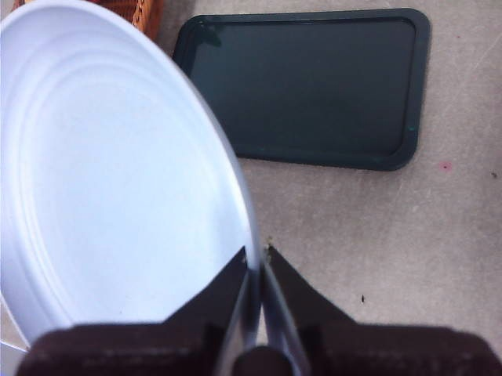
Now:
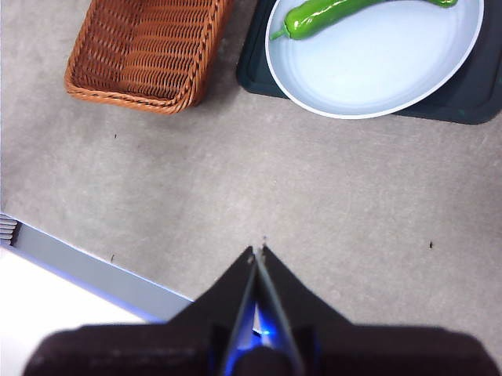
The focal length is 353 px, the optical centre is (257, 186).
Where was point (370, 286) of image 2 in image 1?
hidden
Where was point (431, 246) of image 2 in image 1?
[362, 300]
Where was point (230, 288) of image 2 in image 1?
on the gripper
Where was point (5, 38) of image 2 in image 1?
out of view
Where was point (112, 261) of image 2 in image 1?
hidden
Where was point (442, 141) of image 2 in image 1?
[362, 189]
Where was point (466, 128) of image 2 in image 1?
[383, 176]
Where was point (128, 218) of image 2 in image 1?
hidden
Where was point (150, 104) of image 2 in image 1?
hidden
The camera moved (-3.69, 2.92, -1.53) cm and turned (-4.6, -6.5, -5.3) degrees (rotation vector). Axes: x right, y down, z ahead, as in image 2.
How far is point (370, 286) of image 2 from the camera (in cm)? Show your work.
Match in image 1: hidden, so can't triangulate
Estimated depth ≈ 31.7 cm
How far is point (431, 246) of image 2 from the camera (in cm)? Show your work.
Match in image 1: (362, 300)
Lens distortion: small
With the camera's turn undone = (362, 300) rotated by (4.6, 6.5, 5.3) degrees = (394, 284)
Parallax in y = 284 − 246 = 38 px
Pixels from centre = 284 − 186 = 98 px
Depth = (focal length × move down − pixels from centre × move ahead) / parallax = (353 × 2.92 − 98 × (-1.53)) / 38 = (1030.76 − (-149.94)) / 38 = 1180.7 / 38 = 31.1 cm
